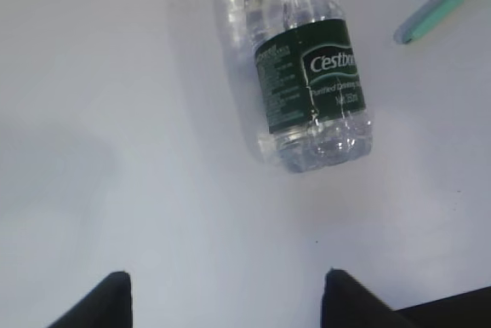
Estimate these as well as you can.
width across the green label = 0.056 m
Euclidean distance the bottle located at 319,123 to the green label located at 308,72 = 0.030 m
